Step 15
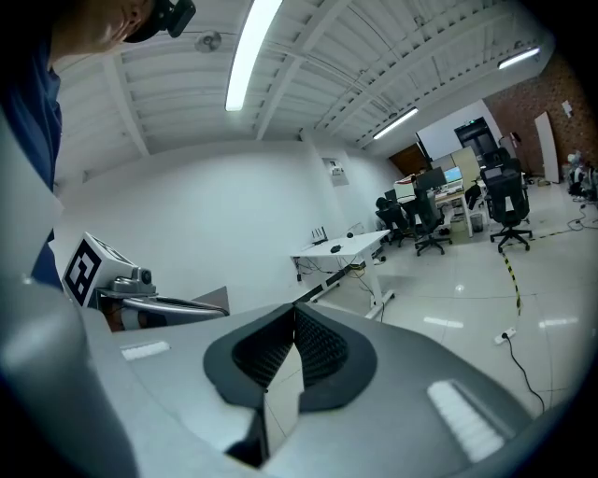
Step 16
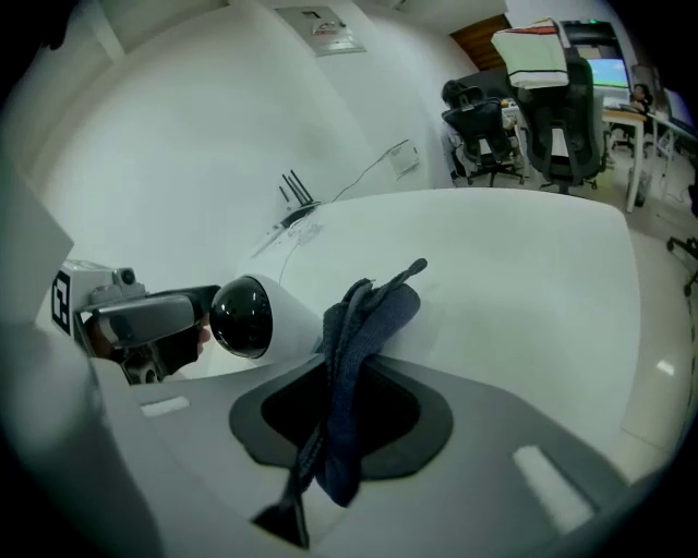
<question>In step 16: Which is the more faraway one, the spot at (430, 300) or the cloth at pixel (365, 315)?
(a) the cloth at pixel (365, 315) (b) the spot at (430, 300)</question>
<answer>(b) the spot at (430, 300)</answer>
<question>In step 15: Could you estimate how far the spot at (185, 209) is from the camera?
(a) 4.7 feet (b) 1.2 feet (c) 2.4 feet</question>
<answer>(a) 4.7 feet</answer>
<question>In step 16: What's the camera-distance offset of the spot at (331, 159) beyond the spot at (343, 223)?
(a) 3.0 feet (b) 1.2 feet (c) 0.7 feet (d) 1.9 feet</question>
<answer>(d) 1.9 feet</answer>
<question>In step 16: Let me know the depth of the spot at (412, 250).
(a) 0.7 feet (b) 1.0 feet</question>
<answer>(a) 0.7 feet</answer>
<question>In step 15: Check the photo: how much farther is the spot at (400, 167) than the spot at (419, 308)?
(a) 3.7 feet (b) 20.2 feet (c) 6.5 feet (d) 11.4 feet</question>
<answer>(d) 11.4 feet</answer>
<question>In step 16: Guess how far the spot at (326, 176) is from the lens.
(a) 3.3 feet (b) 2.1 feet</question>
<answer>(a) 3.3 feet</answer>
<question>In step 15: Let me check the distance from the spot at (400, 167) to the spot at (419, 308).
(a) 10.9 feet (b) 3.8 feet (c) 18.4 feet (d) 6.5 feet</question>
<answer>(c) 18.4 feet</answer>
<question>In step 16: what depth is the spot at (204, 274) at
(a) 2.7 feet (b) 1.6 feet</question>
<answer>(a) 2.7 feet</answer>
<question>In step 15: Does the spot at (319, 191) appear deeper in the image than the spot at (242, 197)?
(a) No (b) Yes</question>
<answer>(b) Yes</answer>
